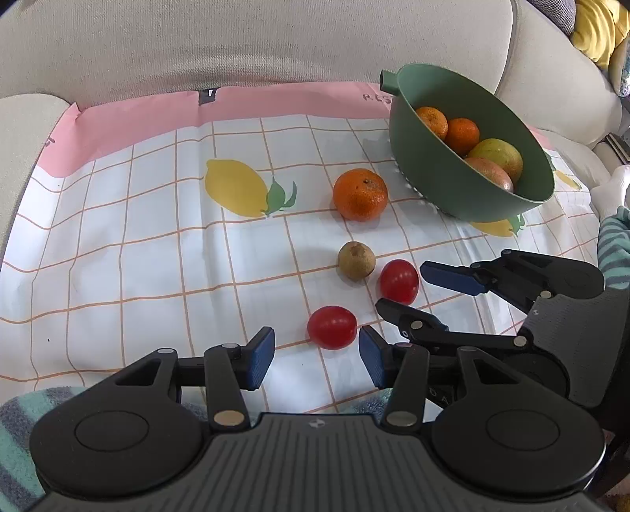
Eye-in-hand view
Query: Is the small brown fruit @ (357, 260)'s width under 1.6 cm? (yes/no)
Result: No.
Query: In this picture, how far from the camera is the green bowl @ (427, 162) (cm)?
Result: 22.0 cm.
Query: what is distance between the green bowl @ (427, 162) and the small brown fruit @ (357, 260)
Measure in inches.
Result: 4.0 in.
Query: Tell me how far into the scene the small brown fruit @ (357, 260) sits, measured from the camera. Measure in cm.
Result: 20.8 cm.
